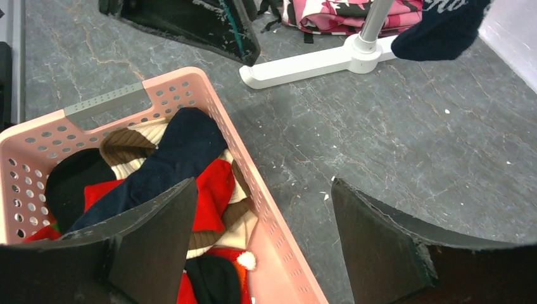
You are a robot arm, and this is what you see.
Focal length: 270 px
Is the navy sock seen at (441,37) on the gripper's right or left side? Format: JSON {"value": "right"}
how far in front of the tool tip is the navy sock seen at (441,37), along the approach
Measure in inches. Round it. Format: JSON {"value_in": 6}
